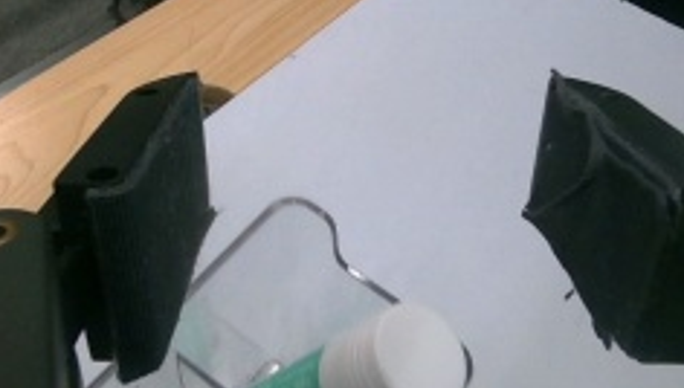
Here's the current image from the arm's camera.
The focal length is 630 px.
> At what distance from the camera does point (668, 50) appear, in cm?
I'd estimate 38.4 centimeters.
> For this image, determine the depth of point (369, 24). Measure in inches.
It's 14.2 inches away.
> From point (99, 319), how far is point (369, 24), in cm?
Close to 30.4 centimeters.
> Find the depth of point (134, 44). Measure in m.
I'd estimate 0.355 meters.
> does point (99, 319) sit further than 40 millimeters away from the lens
yes
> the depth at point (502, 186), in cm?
The depth is 30.3 centimeters.
